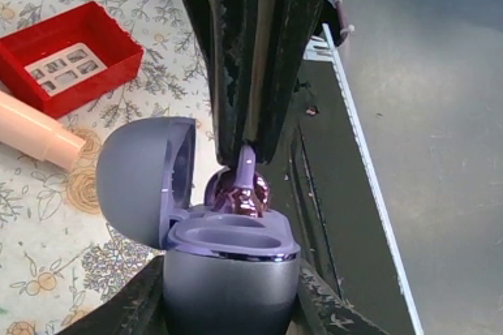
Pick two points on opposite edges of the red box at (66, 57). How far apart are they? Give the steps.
Physical span: about 7.5 cm
Opposite edges: (47, 20), (89, 101)
Apparent span = sqrt((89 - 47)^2 + (101 - 20)^2) = 91 px
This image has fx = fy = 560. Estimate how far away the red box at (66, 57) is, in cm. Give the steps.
Distance from the camera = focal length * physical span / apparent span = 560 * 7.5 / 91 = 46.2 cm
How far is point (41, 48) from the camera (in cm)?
45.0
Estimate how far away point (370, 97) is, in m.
0.56
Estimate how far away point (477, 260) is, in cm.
50.3
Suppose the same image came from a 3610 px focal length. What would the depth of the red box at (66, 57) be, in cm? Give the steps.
Distance from the camera = focal length * physical span / apparent span = 3610 * 7.5 / 91 = 297.5 cm
